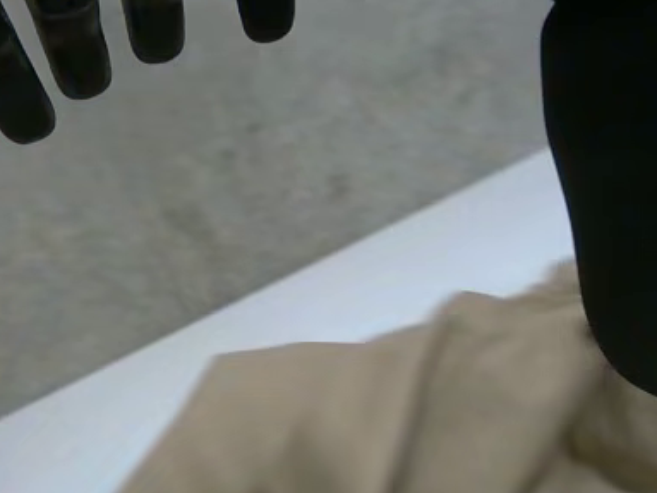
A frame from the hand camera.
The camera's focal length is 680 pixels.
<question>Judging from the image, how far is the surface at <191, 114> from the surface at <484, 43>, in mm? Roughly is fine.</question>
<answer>Estimated: 391mm.</answer>
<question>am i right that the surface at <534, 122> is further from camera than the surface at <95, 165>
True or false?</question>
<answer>true</answer>
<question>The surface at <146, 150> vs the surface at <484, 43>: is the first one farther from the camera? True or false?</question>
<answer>false</answer>
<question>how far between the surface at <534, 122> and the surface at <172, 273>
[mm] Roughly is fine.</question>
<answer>Straight line: 524mm.</answer>
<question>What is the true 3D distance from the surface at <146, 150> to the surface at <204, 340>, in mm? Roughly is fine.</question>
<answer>I get 204mm.</answer>
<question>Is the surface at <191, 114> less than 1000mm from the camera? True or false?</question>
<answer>true</answer>
